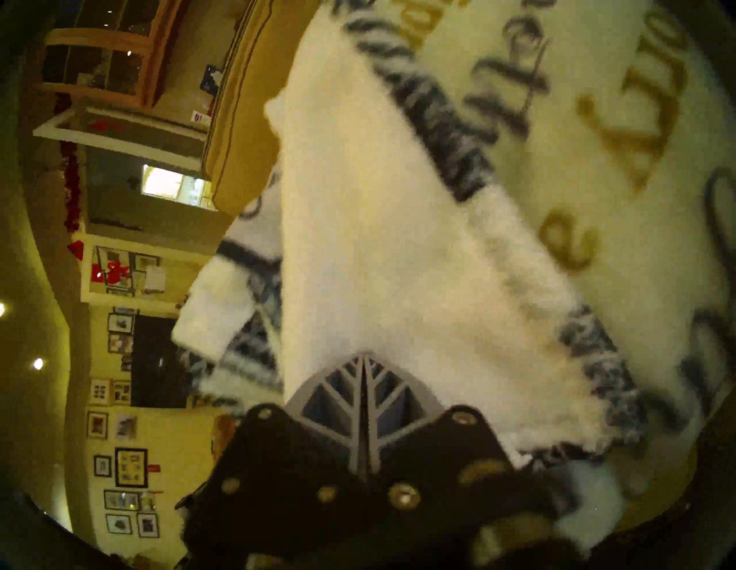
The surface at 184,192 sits 3.32 m from the camera.
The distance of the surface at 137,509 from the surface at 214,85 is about 5.07 m.
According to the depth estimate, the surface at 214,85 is 1.69 m from the camera.
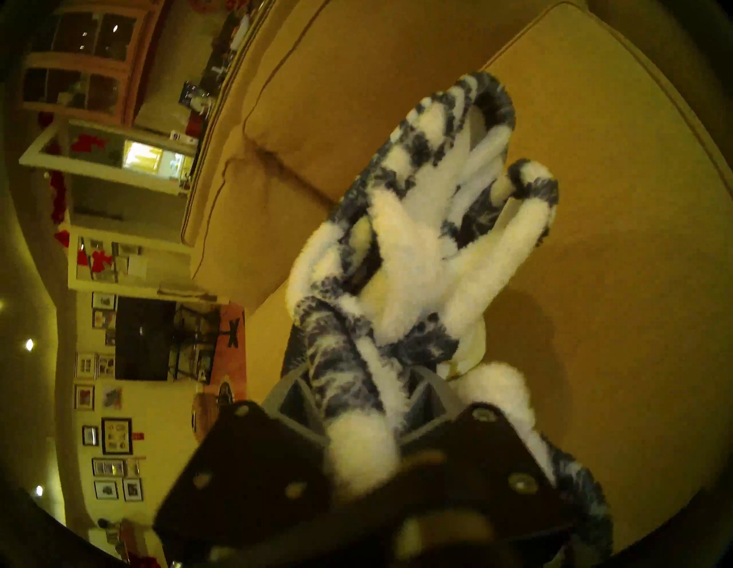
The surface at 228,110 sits 0.64 m from the camera.
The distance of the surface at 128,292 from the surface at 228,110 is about 3.62 m.
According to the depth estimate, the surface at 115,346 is 3.64 m from the camera.
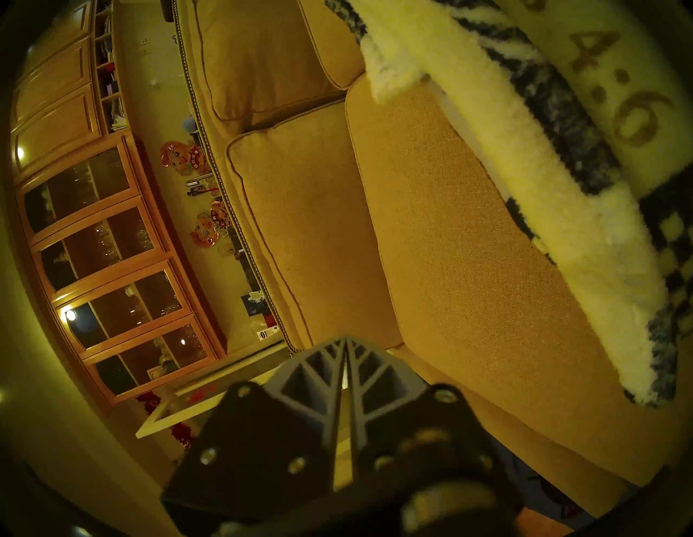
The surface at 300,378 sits 0.09 m from the camera.
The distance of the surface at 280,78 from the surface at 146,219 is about 1.54 m.
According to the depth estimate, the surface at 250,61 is 0.49 m from the camera.
